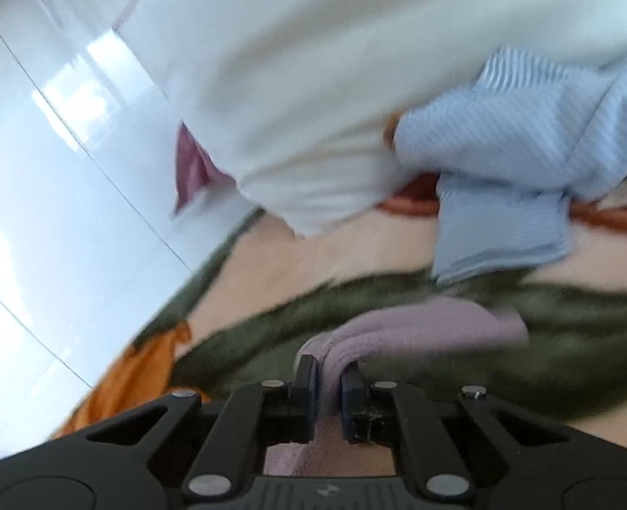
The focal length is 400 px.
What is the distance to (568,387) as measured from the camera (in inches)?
5.45

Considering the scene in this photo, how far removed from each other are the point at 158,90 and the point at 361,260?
595mm

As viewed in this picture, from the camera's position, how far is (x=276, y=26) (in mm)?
335

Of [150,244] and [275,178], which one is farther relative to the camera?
[150,244]

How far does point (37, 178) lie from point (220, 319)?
48.9 cm

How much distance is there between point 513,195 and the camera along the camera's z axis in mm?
266

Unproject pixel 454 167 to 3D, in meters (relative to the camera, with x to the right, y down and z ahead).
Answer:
(0.116, -0.074, 0.316)

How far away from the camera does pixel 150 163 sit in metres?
0.72

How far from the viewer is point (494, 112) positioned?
0.848 feet

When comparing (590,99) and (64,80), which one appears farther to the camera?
(64,80)

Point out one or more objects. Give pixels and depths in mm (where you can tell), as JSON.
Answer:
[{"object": "lilac cardigan", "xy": [417, 328]}, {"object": "tiled wall", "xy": [7, 149], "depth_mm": 591}, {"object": "blanket", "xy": [385, 251], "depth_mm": 340}, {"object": "white pillow", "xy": [385, 67], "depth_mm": 334}, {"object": "blue striped garment", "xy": [536, 171], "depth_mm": 244}]

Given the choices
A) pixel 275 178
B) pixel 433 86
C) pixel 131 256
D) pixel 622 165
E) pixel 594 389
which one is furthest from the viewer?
pixel 131 256

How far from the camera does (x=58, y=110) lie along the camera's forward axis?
2.060 feet

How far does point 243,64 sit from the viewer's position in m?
0.37

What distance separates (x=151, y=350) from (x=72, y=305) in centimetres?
28.8

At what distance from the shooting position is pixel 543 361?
15.8cm

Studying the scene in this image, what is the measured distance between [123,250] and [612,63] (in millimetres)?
791

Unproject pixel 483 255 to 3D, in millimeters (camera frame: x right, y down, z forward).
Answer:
(109, -1, 244)
